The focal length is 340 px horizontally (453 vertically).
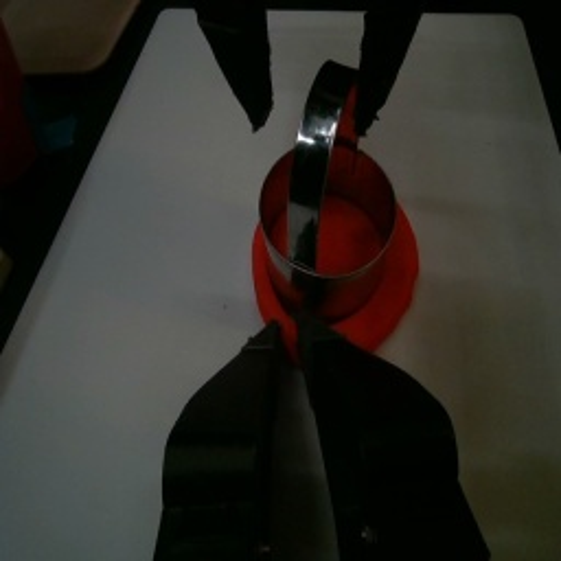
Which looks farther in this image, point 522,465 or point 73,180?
point 73,180

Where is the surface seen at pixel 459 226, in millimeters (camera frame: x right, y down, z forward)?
(90, -21, 172)

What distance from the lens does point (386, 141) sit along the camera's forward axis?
7.86 inches

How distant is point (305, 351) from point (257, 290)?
0.120 ft

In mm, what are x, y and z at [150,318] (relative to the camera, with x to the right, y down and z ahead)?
(-62, 14, 163)

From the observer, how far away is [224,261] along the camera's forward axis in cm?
17.3

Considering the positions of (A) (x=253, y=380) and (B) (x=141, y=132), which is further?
(B) (x=141, y=132)

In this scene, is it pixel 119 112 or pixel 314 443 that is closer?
pixel 314 443

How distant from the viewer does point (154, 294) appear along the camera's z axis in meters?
0.168

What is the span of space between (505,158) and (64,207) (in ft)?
0.826

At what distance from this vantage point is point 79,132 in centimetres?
22.4

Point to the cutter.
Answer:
(329, 220)

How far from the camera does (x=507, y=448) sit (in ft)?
0.424

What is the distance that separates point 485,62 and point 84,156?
10.36 inches

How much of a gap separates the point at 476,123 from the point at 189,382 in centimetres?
19.3

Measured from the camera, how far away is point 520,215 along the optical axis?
0.563ft

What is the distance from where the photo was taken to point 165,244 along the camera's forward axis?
181 millimetres

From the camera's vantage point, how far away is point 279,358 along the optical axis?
14.1 centimetres
